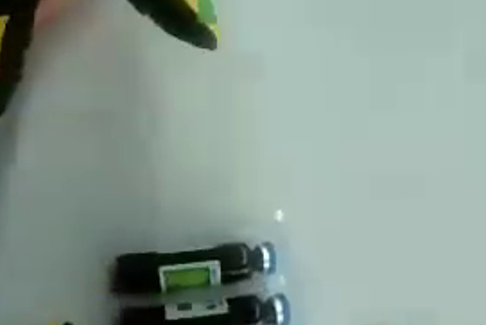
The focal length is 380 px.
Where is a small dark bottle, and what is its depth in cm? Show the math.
Location: (232, 263)
Edge pixels: (112, 276), (275, 259)
Apparent size = sqrt((275 - 112)^2 + (276 - 259)^2) = 164 px
Actual size ≈ 7.0 cm
Depth = focal length * actual size / apparent size = 380 * 7.0 / 164 = 16.2 cm
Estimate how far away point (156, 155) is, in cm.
20.3
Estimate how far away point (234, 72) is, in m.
0.245
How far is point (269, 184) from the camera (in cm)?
20.1
